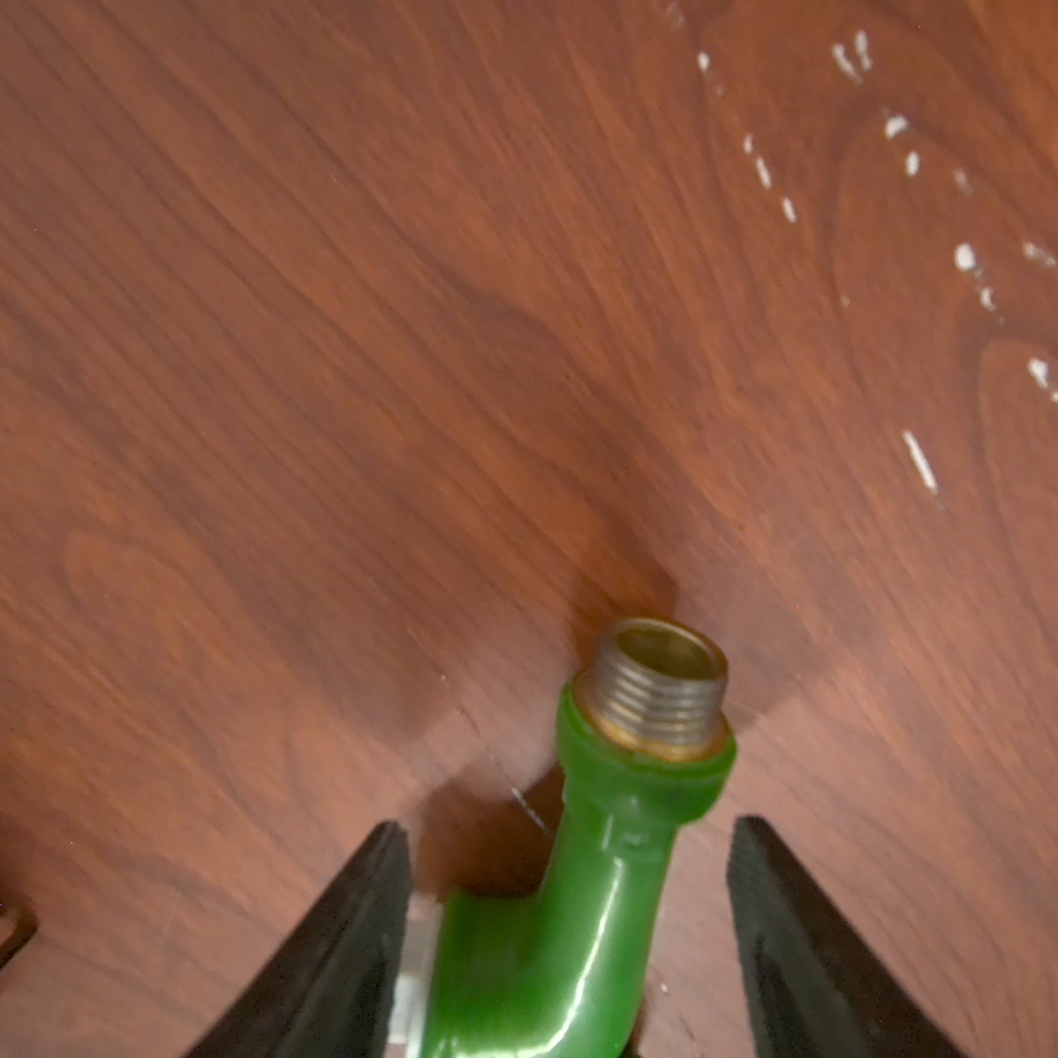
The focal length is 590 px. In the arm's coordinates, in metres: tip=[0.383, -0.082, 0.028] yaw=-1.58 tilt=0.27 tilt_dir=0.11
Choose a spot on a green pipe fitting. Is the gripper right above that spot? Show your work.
Green pipe fitting: at (617, 880)
Spot straight below the gripper: (583, 862)
Offset right in the image ≈ 0.006 m
Offset up in the image ≈ 0.002 m
Image right, in the arm's axes = (cos(yaw), sin(yaw)) = (cos(-1.58), sin(-1.58)) = (-0.009, -1.000)
Image up, in the arm's axes = (-sin(yaw), cos(yaw)) = (1.000, -0.009)
Move = offset right × image right + offset up × image up = 0.006 × (-0.009, -1.000) + 0.002 × (1.000, -0.009) = (0.002, -0.006) m
Goal = tip + move = (0.383, -0.082) + (0.002, -0.006) = (0.385, -0.088) m
Distance to move = √(0.002² + (-0.006)²) = 0.006 m
Lined up (within 0.02 m)? 0.006 < 0.02, so yes
